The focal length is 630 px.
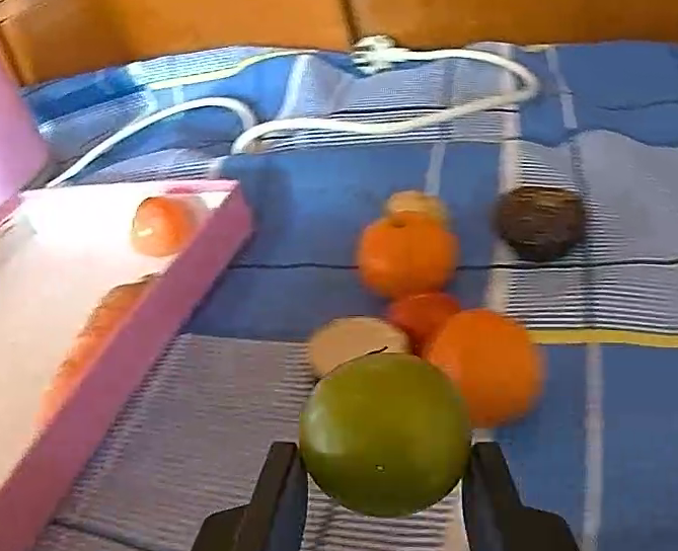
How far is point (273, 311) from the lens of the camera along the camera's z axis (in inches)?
10.93

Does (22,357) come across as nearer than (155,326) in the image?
No

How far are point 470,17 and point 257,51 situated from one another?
0.601 ft

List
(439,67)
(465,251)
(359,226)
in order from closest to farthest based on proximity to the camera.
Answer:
(465,251)
(359,226)
(439,67)

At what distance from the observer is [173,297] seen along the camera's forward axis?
27.3 centimetres

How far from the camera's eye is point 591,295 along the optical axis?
0.24 metres

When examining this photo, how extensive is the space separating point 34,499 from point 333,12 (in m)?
0.43

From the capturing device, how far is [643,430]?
0.593 feet

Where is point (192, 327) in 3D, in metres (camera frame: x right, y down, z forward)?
(-0.068, 0.024, 0.282)

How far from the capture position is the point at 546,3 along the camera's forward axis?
0.44 m

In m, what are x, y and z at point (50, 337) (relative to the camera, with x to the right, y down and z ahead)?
(-0.149, 0.031, 0.296)

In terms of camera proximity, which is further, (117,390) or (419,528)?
(117,390)

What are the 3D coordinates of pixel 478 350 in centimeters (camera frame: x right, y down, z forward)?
(4.3, 2.3, 18.7)

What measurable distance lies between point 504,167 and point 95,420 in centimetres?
23.5

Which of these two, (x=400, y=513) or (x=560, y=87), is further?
(x=560, y=87)

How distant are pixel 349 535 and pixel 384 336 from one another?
69 mm

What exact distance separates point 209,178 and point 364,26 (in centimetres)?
22.4

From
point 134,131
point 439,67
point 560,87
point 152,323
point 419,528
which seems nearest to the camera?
point 419,528

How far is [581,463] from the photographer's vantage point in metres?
0.18

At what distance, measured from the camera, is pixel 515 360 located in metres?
0.19

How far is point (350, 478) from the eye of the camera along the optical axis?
4.30 inches

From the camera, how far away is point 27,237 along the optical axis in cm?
39.5

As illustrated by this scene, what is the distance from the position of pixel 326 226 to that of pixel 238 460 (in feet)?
0.47
